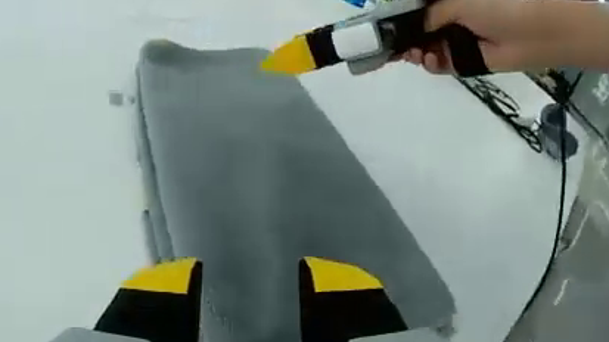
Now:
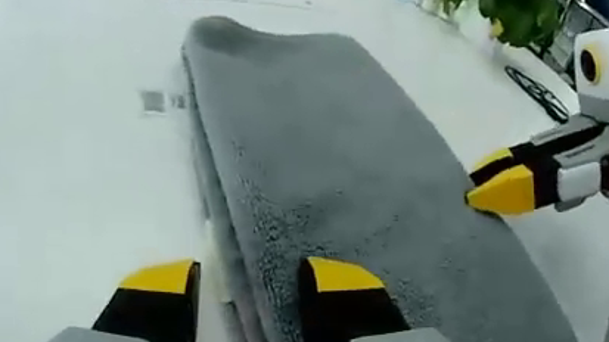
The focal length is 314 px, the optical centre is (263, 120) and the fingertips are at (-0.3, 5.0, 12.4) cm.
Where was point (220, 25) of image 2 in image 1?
[165, 46]
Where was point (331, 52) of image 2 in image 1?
[253, 64]
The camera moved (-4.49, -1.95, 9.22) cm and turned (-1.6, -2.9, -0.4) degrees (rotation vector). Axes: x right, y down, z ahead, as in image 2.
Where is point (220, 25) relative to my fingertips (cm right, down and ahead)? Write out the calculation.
Match in image 1: (165, 46)
Lens distortion: too large to triangulate
Estimated depth ≈ 22.1 cm
Right of the camera ≈ -3.1 cm
Down from the camera ≈ -6.9 cm
From the fingertips = (right, down, depth) - fingertips = (-3.1, -6.9, 22.1) - (-0.3, 5.0, 12.4) = (-2.8, -11.9, 9.7) cm
Is that point where the fingertips would close? no
